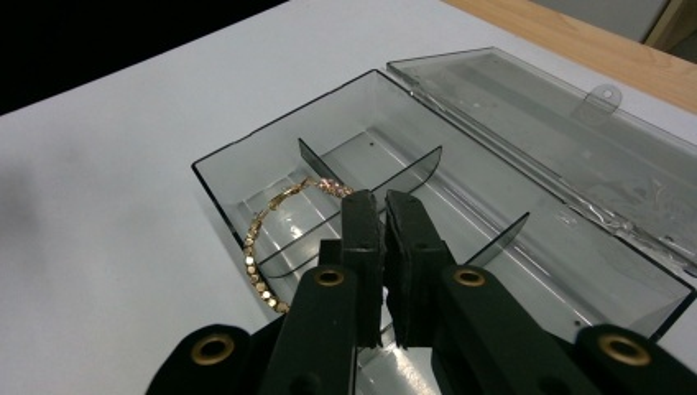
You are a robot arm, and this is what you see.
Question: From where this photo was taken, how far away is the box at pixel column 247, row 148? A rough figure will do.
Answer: 0.19 m.

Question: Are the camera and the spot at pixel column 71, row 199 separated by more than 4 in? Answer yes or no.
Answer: Yes.

